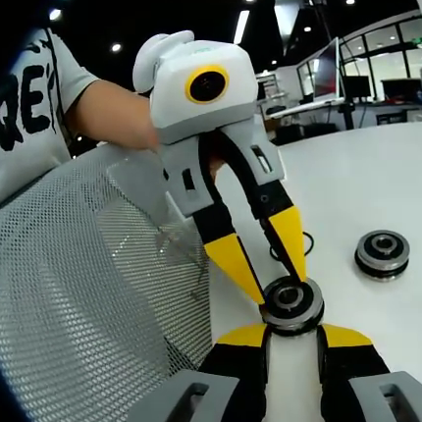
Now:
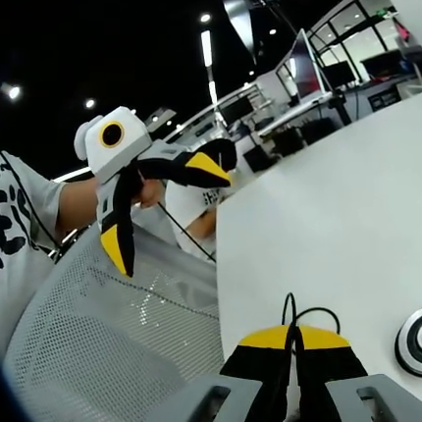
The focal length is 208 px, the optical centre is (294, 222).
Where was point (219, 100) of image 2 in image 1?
hidden
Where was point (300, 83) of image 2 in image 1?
[317, 86]
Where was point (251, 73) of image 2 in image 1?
[274, 62]
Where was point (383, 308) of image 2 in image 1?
[348, 239]
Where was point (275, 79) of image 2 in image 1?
[294, 74]
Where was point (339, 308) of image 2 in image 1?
[314, 235]
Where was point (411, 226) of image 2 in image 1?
[380, 199]
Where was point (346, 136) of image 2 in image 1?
[347, 139]
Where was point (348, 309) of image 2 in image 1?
[322, 237]
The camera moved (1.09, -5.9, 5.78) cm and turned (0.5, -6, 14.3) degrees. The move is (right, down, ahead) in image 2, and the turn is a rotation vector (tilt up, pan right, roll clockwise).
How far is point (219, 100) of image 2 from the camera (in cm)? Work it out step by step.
Same point in image 1: hidden, so can't triangulate
Depth ~ 389.3 cm
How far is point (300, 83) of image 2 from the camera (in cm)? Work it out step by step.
Same point in image 1: (317, 86)
Lens distortion: too large to triangulate
Depth ~ 68.7 cm
